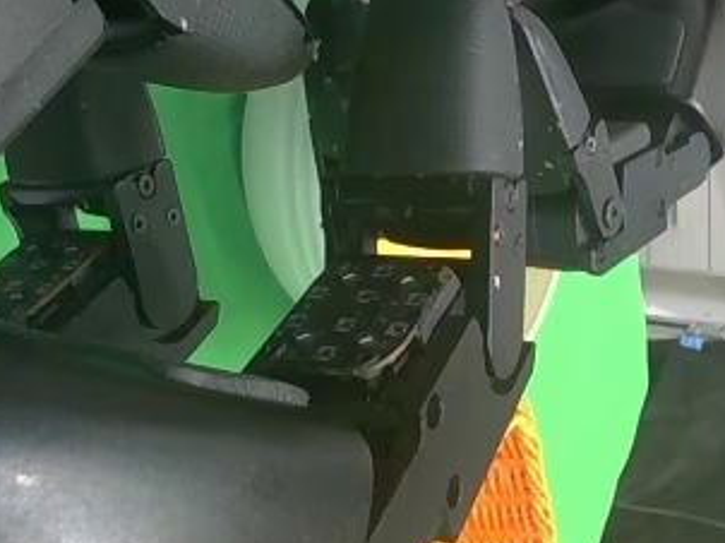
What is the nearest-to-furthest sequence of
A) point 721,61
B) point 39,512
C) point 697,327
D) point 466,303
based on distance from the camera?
point 39,512 < point 466,303 < point 721,61 < point 697,327

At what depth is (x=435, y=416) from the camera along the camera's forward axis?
0.106 metres

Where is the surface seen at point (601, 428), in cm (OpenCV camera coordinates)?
(21.0, 13.8, 82.4)

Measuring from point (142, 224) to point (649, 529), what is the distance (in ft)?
3.645

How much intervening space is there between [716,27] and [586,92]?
0.037 metres

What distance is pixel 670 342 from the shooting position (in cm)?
137.6

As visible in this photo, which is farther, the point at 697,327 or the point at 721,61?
the point at 697,327

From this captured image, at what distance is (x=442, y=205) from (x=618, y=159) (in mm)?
108

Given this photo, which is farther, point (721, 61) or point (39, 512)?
point (721, 61)

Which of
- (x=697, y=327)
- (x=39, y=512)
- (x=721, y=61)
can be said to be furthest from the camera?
(x=697, y=327)

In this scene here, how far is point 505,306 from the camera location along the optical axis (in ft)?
0.398

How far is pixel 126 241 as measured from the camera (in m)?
0.139

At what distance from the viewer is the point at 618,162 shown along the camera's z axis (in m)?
0.212

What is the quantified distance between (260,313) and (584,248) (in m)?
0.200

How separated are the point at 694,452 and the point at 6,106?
1239 mm

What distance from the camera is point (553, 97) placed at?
18.6cm

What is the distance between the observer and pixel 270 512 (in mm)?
73

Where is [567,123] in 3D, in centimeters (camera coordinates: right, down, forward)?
(4.2, -3.0, 19.0)

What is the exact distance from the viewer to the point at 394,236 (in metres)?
0.126

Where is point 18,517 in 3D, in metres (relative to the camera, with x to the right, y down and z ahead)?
(-0.020, 0.014, 0.055)

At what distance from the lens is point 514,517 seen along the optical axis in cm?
49.9

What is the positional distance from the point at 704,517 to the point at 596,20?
3.347 ft
